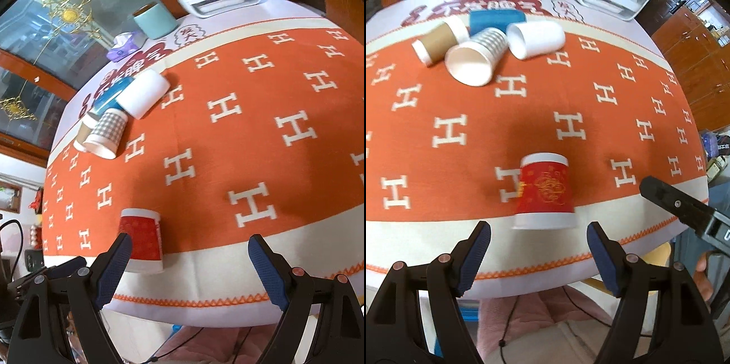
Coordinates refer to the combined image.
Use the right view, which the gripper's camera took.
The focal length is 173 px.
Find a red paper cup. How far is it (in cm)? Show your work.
Position in the image: (545, 191)
Opposite edges: (517, 190), (571, 190)
Size in the image = 571 - 517 = 54 px
Real size ≈ 5.7 cm
Depth = focal length × real size / size in the image = 173 × 5.7 / 54 = 18.3 cm
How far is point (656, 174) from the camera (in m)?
0.290
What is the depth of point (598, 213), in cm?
24.4
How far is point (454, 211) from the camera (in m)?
0.197
